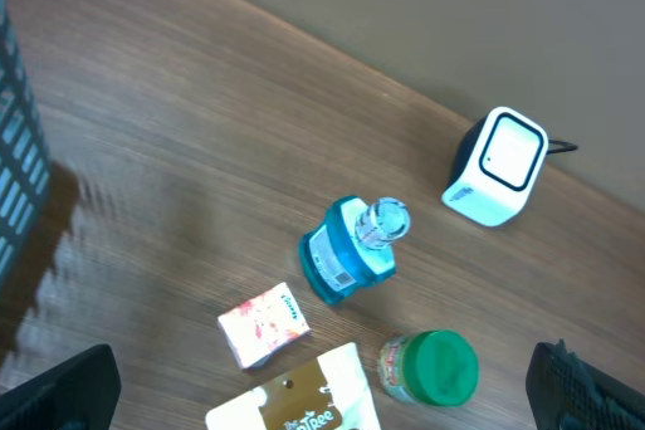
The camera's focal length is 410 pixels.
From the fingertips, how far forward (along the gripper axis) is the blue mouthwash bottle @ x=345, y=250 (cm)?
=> 21.6
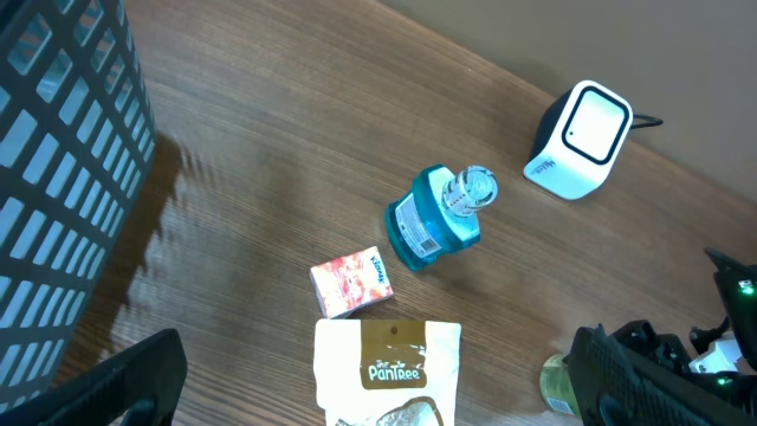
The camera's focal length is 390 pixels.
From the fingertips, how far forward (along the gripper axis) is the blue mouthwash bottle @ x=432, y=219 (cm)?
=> 21.5
